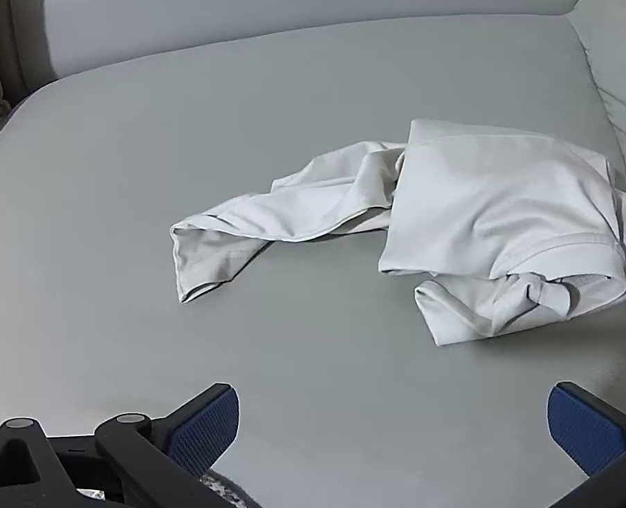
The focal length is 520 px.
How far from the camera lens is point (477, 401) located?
0.286 meters

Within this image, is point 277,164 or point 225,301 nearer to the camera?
point 225,301

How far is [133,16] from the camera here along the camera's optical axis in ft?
2.082

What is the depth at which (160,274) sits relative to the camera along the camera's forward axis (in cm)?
40.4

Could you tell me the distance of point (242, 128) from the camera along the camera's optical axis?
19.44 inches

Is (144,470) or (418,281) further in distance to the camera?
(418,281)

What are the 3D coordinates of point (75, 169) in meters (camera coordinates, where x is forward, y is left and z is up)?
(0.521, 0.264, 0.092)

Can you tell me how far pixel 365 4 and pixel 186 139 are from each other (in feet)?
0.927

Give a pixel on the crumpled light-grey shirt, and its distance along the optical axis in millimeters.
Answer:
[449,229], 317 millimeters

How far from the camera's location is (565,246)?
28.3 cm

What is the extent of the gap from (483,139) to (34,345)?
15.49 inches

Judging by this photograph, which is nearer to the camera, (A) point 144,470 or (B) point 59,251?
(A) point 144,470

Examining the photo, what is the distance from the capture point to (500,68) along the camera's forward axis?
48.5 cm

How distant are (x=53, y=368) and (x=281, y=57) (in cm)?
40.4

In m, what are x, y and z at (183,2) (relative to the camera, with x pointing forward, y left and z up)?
(0.616, 0.183, 0.331)

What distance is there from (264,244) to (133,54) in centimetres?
44.2

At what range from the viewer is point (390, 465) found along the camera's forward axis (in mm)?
276

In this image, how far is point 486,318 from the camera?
310 mm

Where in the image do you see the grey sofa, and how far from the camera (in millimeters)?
(270, 110), 502 millimeters
